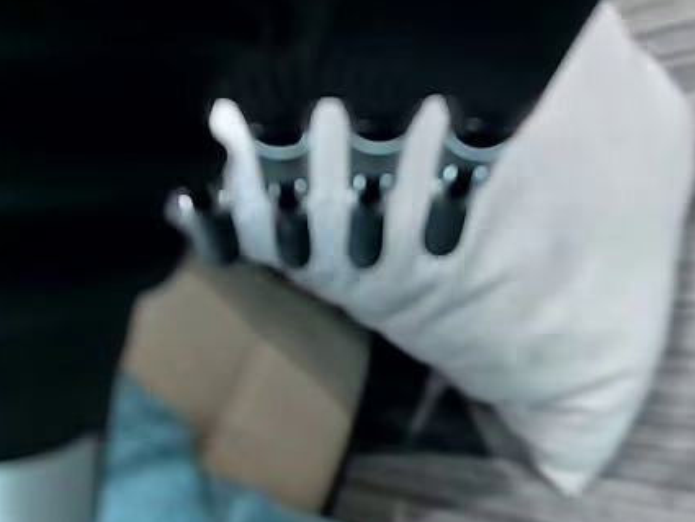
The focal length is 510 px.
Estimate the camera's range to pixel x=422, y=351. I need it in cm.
It's roughly 37.2 cm from the lens.
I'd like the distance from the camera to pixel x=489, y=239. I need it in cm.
Somewhere near 33.9 cm.
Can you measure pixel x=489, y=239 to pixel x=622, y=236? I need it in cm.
Approximately 12.8 cm.
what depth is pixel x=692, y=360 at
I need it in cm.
44.7 cm.
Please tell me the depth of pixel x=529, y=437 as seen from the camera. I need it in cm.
42.1 cm.
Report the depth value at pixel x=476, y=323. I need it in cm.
Roughly 35.4 cm.
